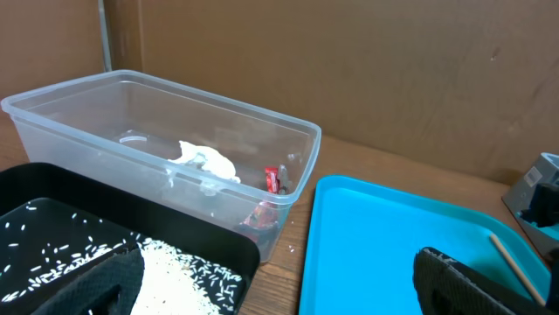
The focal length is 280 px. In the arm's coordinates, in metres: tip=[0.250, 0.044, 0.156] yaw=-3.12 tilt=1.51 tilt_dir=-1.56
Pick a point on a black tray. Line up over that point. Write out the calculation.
Black tray: pixel (41, 186)
Spot straight below the gripper: below the picture
Gap right in the picture ≈ -0.230 m
Gap up in the picture ≈ 0.181 m
Picture right, in the arm's axes = (cos(yaw), sin(yaw)) = (cos(-3.12), sin(-3.12)) = (-1.000, -0.022)
Picture up, in the arm's axes = (-sin(yaw), cos(yaw)) = (0.022, -1.000)
Move = gap right × picture right + gap up × picture up = -0.230 × (-1.000, -0.022) + 0.181 × (0.022, -1.000) = (0.234, -0.176) m
Goal = tip + move = (0.250, 0.044) + (0.234, -0.176) = (0.484, -0.132) m
Length of the move = √(0.234² + (-0.176)²) = 0.293 m
Lined up before moving (within 0.02 m)? 0.293 ≥ 0.02, so no
